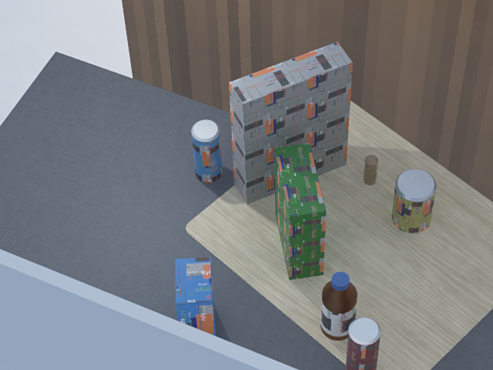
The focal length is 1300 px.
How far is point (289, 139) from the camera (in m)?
2.362
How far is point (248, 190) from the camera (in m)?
2.425
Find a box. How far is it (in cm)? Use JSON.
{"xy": [300, 211], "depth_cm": 220.2}
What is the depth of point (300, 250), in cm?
228.6
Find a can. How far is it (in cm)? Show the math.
Pixel: (363, 344)
Opposite edges: (347, 342), (378, 345)
Apparent size = √((378 − 347)² + (345 − 342)²) = 31 px
Real size ≈ 5.1 cm
Distance from the camera = focal length × real size / apparent size = 1300 × 5.1 / 31 = 213.9 cm
